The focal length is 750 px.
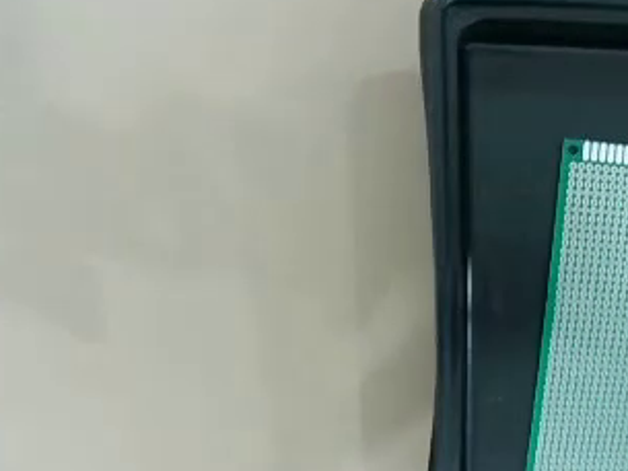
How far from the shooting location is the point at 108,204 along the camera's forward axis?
221 mm

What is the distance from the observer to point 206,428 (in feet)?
0.759

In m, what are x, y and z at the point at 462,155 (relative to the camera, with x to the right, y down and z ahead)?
(0.037, -0.021, 0.186)

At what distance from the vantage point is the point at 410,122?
210mm

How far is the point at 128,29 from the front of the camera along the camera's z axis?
0.692ft

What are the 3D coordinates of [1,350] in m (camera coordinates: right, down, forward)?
(-0.105, 0.036, 0.232)

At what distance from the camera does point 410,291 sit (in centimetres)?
21.9

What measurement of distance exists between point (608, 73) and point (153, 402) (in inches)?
6.76

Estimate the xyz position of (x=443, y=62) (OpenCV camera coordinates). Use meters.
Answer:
(0.030, -0.042, 0.175)

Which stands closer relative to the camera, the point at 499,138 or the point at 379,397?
the point at 499,138

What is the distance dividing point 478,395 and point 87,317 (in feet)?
0.409

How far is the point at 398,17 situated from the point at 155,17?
7.0 centimetres

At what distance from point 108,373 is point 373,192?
102 millimetres

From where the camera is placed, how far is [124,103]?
0.215 m

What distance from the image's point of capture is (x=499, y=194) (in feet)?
0.683

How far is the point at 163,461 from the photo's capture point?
0.235 metres

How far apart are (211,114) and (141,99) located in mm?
22

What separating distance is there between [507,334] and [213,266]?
9.1 cm

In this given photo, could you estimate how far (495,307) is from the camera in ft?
0.705
